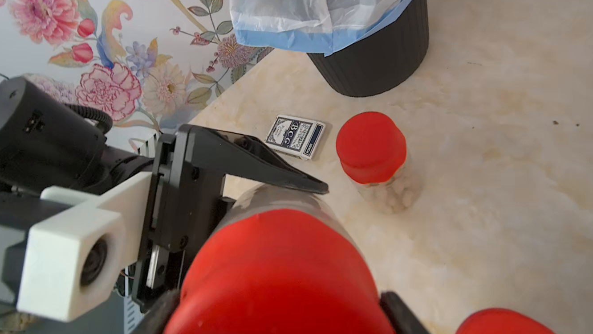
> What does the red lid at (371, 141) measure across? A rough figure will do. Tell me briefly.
I'd put it at 3 inches.
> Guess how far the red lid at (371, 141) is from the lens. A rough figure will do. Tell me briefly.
Estimated at 12 inches.
